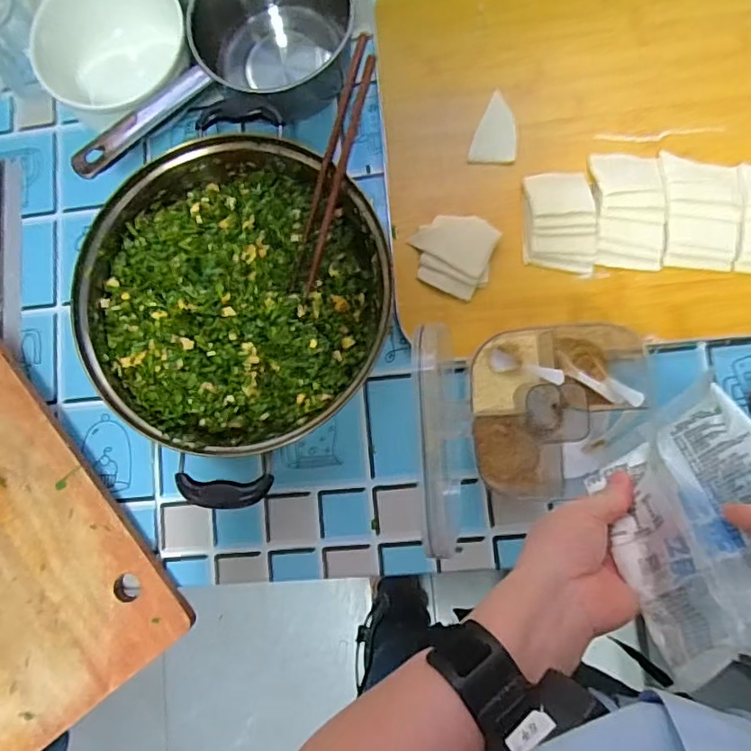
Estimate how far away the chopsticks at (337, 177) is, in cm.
47.0
